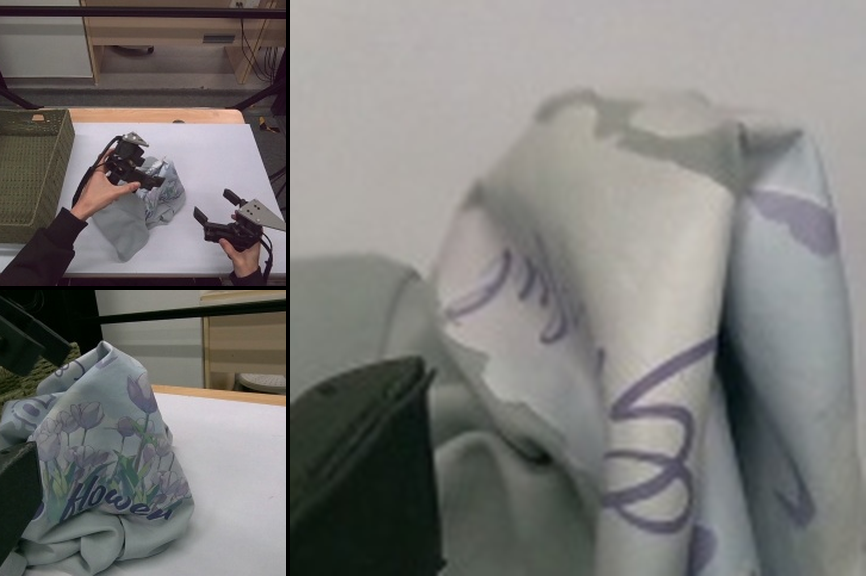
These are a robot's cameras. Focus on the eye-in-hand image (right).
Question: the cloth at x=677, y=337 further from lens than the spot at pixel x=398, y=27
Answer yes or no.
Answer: no

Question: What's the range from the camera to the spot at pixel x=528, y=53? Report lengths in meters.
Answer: The camera is 0.337 meters from the spot at pixel x=528, y=53.

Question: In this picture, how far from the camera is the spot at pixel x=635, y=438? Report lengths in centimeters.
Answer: 9.0 centimeters or so.

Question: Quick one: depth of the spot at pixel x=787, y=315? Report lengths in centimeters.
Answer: Roughly 9.4 centimeters.

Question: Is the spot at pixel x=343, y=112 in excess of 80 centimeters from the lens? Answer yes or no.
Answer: no

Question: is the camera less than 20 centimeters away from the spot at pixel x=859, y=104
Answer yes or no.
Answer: no

